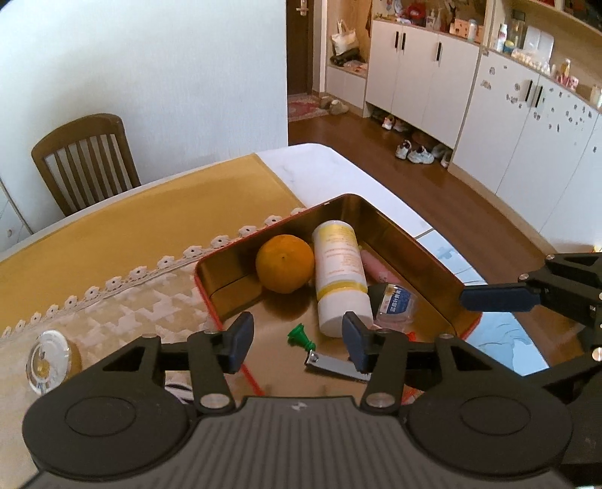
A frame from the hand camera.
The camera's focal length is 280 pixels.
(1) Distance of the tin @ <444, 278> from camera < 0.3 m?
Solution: yes
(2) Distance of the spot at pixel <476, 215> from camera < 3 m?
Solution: yes
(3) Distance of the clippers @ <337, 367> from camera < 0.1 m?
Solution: no
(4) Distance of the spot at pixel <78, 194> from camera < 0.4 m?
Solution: no
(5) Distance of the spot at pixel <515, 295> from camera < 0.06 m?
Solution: no
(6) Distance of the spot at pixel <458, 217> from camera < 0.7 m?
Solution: no
